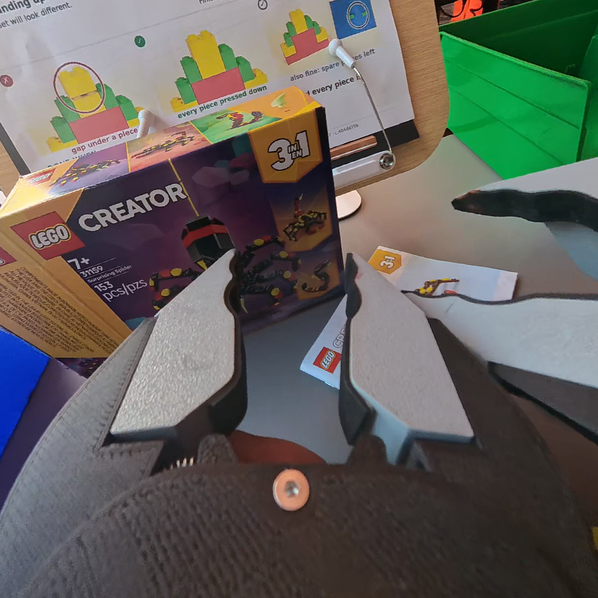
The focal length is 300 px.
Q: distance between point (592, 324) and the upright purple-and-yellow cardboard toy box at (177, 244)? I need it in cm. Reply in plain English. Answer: Measured in 3D, the distance from point (592, 324) to the upright purple-and-yellow cardboard toy box at (177, 244) is 16.6 cm.
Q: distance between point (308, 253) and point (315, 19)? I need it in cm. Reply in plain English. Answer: Measured in 3D, the distance from point (308, 253) to point (315, 19) is 17.1 cm.
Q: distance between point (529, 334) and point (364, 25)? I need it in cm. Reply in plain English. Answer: Measured in 3D, the distance from point (529, 334) to point (364, 25) is 24.6 cm.
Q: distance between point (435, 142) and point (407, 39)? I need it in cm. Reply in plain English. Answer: Measured in 3D, the distance from point (435, 142) to point (407, 39) is 7.9 cm.
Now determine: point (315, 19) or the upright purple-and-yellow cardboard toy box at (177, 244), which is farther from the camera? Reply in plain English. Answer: Given point (315, 19) and the upright purple-and-yellow cardboard toy box at (177, 244), the farther one from the lens is point (315, 19).
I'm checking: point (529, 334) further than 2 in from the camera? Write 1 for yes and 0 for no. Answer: 1
